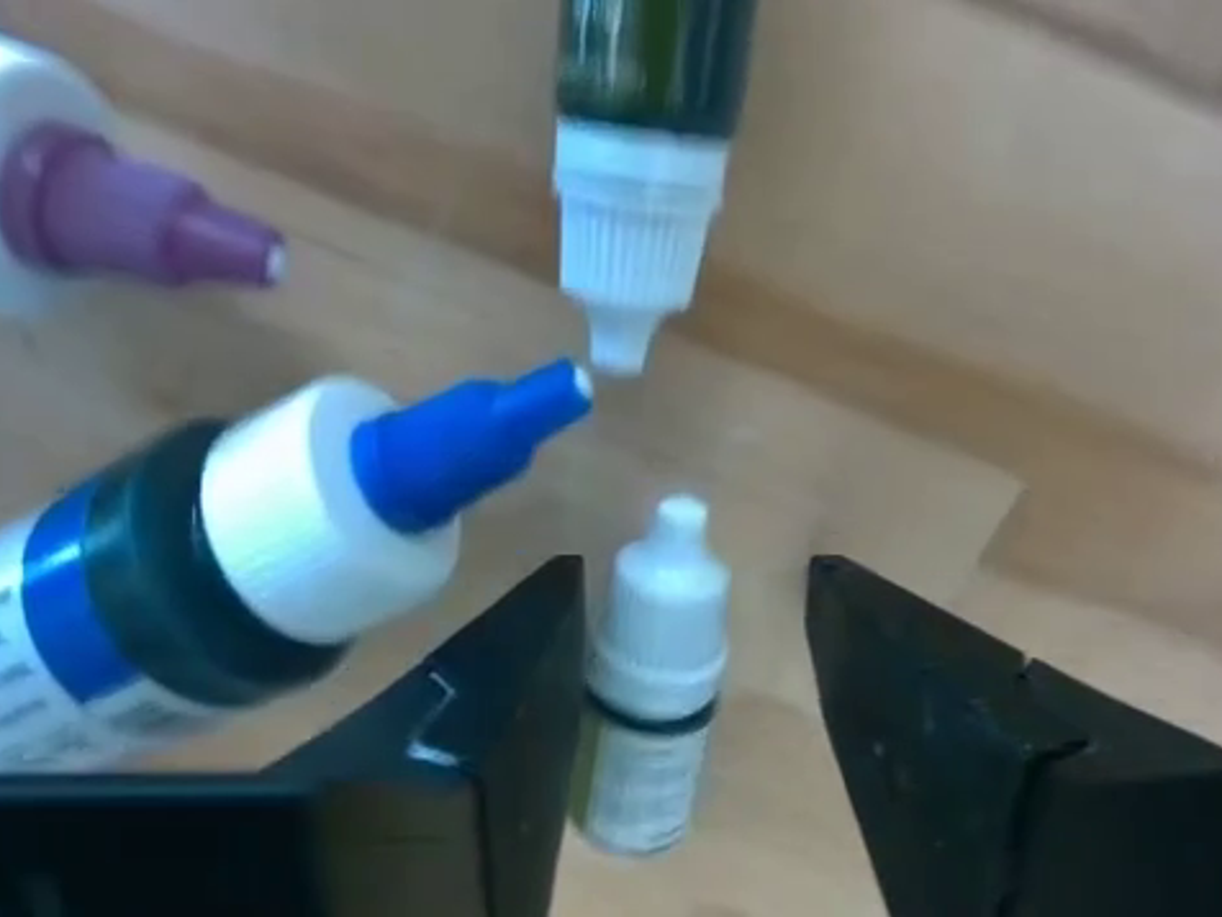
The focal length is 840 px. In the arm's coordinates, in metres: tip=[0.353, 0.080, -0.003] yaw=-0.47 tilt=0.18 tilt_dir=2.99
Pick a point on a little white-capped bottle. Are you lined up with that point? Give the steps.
Little white-capped bottle: at (645, 671)
Going straight down, the gripper lands at: (718, 602)
Error right in the image ≈ -0.008 m
Error up in the image ≈ -0.004 m
Image right, in the arm's axes = (cos(yaw), sin(yaw)) = (cos(-0.47), sin(-0.47)) = (0.892, -0.453)
Image up, in the arm's axes = (-sin(yaw), cos(yaw)) = (0.453, 0.892)
Move = error right · image right + error up · image up = -0.008 · (0.892, -0.453) + (-0.004) · (0.453, 0.892) = (-0.009, 0.000) m
Goal = tip + move = (0.353, 0.080) + (-0.009, 0.000) = (0.344, 0.080) m
Distance to move = √((-0.009)² + 0.000²) = 0.009 m
Lined up (within 0.02 m)? 0.009 < 0.02, so yes
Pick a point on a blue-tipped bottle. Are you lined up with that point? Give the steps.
Blue-tipped bottle: at (152, 604)
Going straight down, the gripper lands at: (718, 602)
Error right in the image ≈ -0.054 m
Error up in the image ≈ 0.014 m
Image right, in the arm's axes = (cos(yaw), sin(yaw)) = (cos(-0.47), sin(-0.47)) = (0.892, -0.453)
Image up, in the arm's axes = (-sin(yaw), cos(yaw)) = (0.453, 0.892)
Move = error right · image right + error up · image up = -0.054 · (0.892, -0.453) + 0.014 · (0.453, 0.892) = (-0.042, 0.037) m
Goal = tip + move = (0.353, 0.080) + (-0.042, 0.037) = (0.311, 0.117) m
Distance to move = √((-0.042)² + 0.037²) = 0.056 m
Lined up (within 0.02 m)? 0.056 ≥ 0.02, so no
